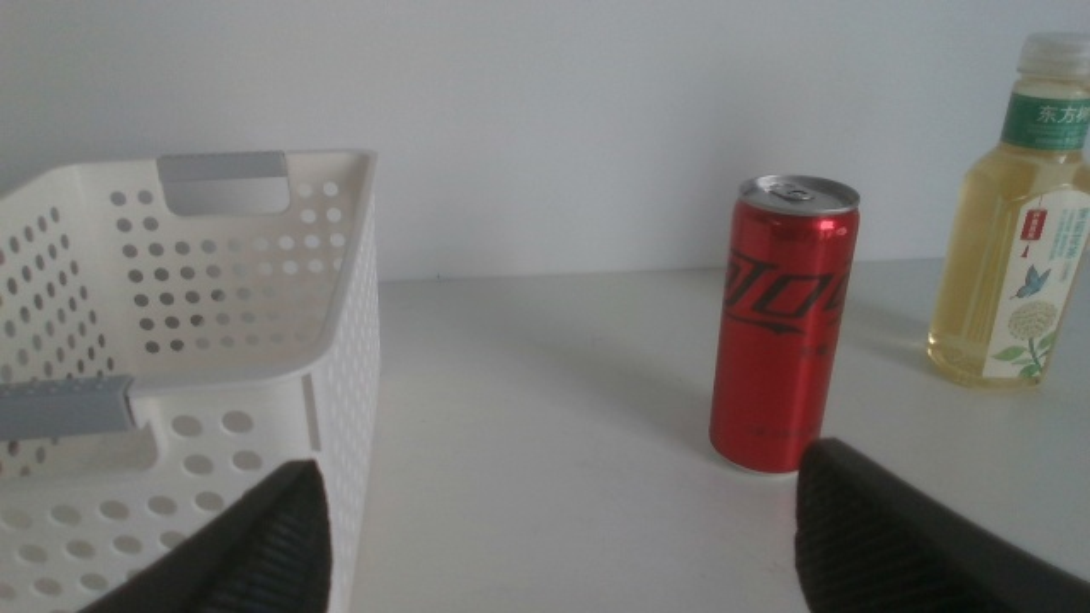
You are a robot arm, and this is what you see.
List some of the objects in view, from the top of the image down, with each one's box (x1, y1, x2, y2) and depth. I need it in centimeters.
- yellow tea bottle: [928, 32, 1090, 388], 44.2 cm
- white plastic basket: [0, 152, 378, 613], 49.8 cm
- red soda can: [710, 175, 858, 473], 33.2 cm

